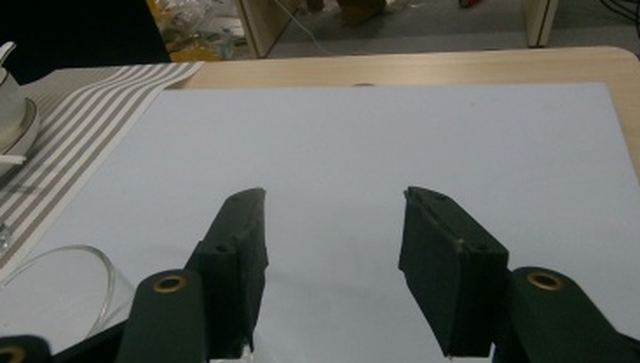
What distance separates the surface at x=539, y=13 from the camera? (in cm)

149.0cm.

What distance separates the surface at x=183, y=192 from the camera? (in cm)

32.5cm.

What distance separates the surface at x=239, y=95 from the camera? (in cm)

41.7cm.

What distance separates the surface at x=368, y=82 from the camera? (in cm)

42.5cm.

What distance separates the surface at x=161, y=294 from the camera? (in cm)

6.6cm.

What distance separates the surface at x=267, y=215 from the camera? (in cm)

29.1cm.

